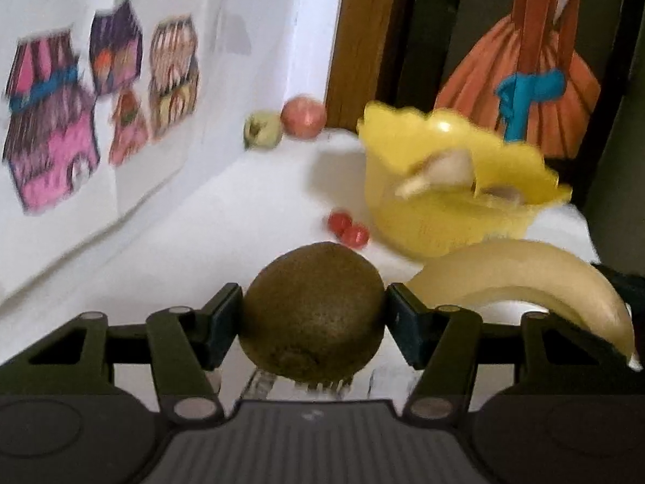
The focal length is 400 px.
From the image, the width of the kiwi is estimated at 48 millimeters.
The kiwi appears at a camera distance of 125 millimeters.
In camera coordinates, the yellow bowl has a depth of 318 millimeters.
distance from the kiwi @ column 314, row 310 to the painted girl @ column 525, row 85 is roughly 977 millimeters
